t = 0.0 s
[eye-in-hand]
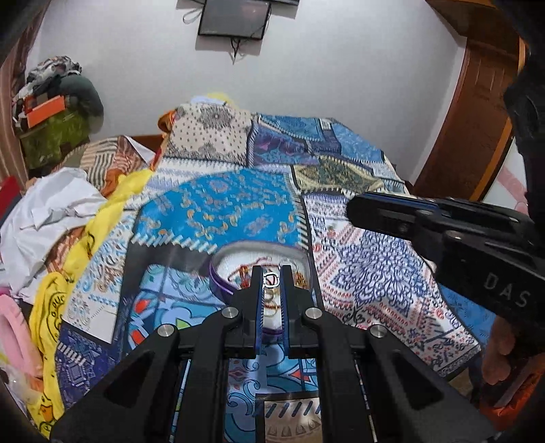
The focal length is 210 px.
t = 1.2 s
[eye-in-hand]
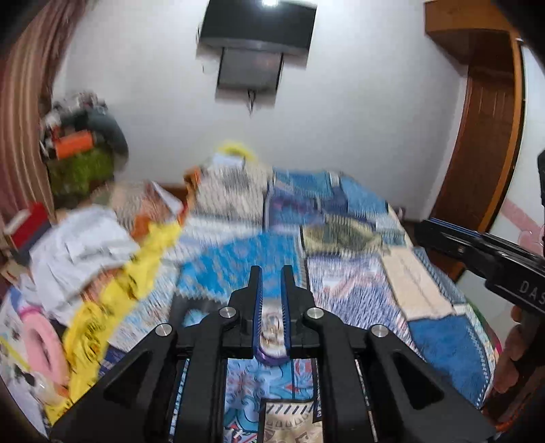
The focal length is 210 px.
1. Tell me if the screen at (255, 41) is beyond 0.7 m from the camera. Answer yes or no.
Yes
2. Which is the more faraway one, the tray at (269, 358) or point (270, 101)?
Point (270, 101)
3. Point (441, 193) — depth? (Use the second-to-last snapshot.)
Around 1.533 m
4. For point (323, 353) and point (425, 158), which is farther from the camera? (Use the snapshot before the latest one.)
Point (425, 158)
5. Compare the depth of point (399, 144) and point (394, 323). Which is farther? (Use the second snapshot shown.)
Point (399, 144)
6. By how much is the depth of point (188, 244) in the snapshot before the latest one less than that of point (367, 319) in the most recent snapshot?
0.052 m
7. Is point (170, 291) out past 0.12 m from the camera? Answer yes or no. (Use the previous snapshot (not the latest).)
Yes
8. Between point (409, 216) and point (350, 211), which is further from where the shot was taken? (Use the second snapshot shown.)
Point (409, 216)
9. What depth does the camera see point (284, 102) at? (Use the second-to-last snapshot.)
Around 1.300 m
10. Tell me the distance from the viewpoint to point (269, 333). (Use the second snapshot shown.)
Around 0.252 m
